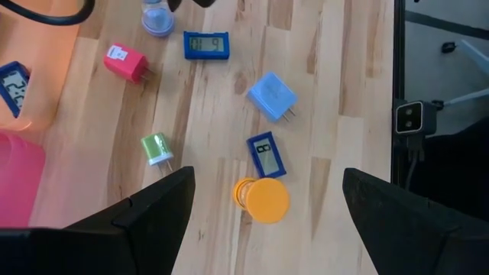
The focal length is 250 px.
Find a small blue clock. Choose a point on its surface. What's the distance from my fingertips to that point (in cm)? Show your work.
Where the fingertips would meet: pixel (269, 183), depth ≈ 11.0 cm
Small blue clock: pixel (206, 46), depth ≈ 34.3 cm
Forward = object depth - fingertip depth = 34.3 - 11.0 = 23.3 cm
Right of the fingertips ≈ -6.5 cm
Down from the fingertips ≈ -14.9 cm
Total distance = √(forward² + right² + down²) = √(23.3² + (-6.5)² + (-14.9)²) = 28.4 cm
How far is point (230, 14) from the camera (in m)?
0.37
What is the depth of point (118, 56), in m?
0.30
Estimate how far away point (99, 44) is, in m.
0.33
